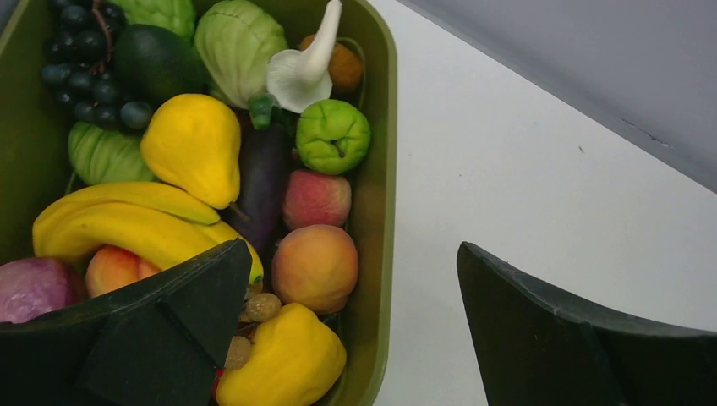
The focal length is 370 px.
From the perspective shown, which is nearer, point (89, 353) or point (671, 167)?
point (89, 353)

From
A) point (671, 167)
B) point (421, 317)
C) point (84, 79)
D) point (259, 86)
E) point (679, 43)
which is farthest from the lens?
point (671, 167)

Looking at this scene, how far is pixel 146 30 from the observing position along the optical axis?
0.857 feet

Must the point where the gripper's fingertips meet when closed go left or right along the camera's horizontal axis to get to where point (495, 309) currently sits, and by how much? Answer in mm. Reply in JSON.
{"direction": "right", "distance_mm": 43}

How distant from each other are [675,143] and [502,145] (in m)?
0.342

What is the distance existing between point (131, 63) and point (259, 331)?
0.695 ft

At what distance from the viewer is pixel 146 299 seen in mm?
85

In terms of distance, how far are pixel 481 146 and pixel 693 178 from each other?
40.9 centimetres

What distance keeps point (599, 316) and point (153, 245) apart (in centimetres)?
24.0

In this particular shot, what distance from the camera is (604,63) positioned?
560 millimetres

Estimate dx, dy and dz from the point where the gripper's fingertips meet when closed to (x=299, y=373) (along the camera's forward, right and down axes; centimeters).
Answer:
(9.9, -3.9, 9.6)

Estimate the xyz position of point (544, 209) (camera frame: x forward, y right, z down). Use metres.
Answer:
(0.519, 0.257, 0.003)

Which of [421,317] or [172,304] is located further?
[421,317]

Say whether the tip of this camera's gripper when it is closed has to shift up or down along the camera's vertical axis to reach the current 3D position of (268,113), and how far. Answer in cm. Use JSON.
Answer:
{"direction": "up", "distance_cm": 8.3}

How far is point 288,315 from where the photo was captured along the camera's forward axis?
0.870ft

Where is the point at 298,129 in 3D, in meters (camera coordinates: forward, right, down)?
(0.315, -0.055, -0.066)

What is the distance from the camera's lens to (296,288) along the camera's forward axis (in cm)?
28.3

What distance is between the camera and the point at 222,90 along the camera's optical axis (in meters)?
0.330

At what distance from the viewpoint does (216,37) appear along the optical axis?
0.306 metres

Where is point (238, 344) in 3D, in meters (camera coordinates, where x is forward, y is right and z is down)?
(0.233, -0.079, 0.088)

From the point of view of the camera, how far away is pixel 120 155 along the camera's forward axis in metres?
0.285

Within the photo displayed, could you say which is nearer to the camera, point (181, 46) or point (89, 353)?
point (89, 353)

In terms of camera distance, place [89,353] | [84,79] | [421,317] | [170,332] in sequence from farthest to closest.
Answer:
1. [421,317]
2. [84,79]
3. [170,332]
4. [89,353]

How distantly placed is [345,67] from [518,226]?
1.048 ft

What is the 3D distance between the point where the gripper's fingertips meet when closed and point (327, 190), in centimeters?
18.5

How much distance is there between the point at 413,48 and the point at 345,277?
0.405 m

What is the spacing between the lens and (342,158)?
0.313 m
